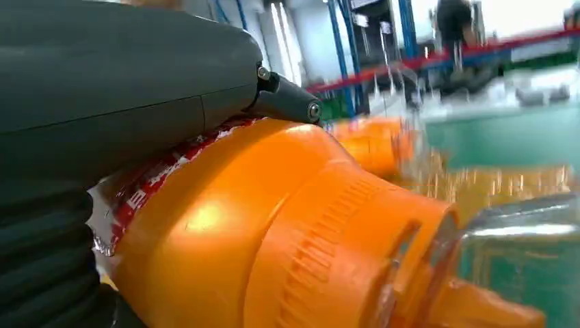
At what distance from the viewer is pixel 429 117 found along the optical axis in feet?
2.225

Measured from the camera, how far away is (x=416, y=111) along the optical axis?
27.37 inches
